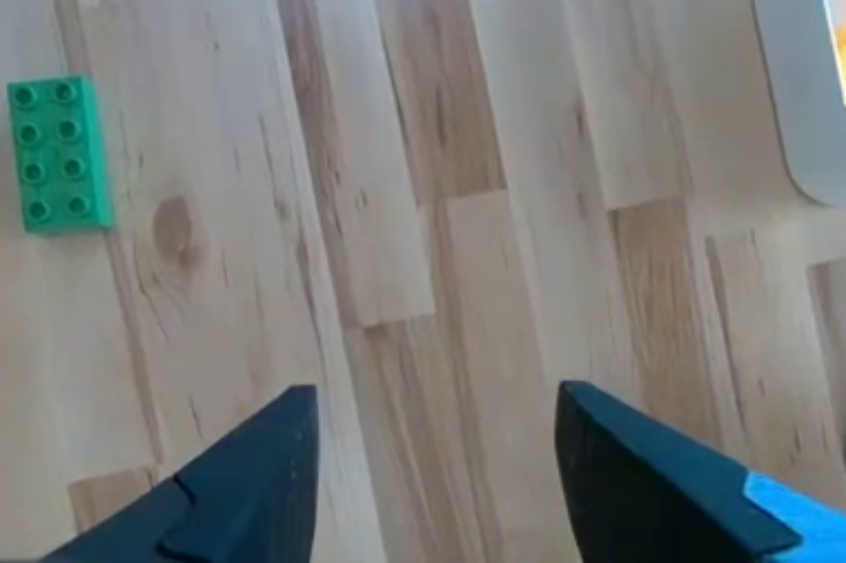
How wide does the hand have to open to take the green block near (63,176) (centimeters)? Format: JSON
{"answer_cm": 3.5}
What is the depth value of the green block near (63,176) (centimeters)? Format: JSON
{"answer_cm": 30.3}
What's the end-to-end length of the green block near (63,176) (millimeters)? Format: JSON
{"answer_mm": 65}
